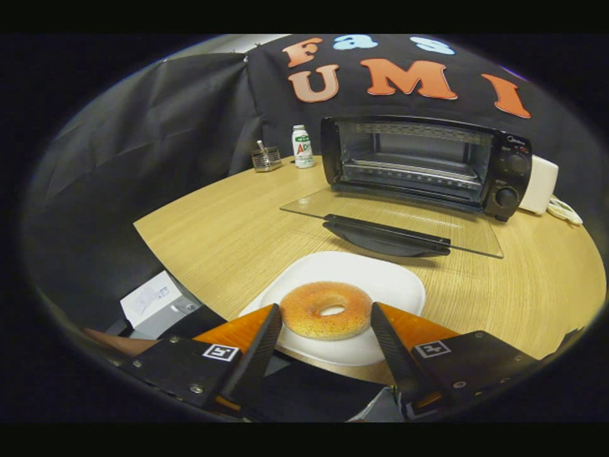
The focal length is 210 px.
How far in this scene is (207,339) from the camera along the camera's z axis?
0.286 feet

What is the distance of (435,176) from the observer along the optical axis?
0.940 ft

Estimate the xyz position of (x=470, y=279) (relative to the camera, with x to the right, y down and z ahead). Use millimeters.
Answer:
(172, 60, 160)

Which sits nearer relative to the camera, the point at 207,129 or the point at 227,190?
the point at 227,190

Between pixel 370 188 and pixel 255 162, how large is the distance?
1.916ft

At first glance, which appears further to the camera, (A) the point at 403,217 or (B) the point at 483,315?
(A) the point at 403,217

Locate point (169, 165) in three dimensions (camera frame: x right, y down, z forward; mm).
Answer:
(-756, -403, 918)

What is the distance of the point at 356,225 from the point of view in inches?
8.36

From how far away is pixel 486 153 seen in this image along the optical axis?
7.99 inches

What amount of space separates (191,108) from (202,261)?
3.793ft

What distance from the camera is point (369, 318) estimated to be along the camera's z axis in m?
0.13

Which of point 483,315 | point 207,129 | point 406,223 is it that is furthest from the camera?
point 207,129

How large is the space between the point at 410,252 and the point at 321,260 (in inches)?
3.73

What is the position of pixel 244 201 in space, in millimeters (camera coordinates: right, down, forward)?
(-147, -76, 489)

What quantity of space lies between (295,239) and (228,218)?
18.9 cm

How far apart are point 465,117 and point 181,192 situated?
4.689 ft

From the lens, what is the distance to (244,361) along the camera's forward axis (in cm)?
7.2

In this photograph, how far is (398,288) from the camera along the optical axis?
0.17 metres

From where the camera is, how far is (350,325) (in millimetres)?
128

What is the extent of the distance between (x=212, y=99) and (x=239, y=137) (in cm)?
37.1

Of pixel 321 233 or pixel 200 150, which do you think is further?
pixel 200 150

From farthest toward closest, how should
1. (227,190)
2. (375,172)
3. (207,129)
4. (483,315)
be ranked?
(207,129) > (227,190) > (375,172) > (483,315)

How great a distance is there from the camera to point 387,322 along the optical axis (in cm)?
10.3
